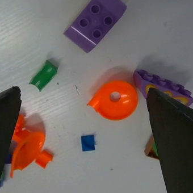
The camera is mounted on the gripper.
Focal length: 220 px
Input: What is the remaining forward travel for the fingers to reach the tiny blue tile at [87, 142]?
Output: Estimated 2.0 centimeters.
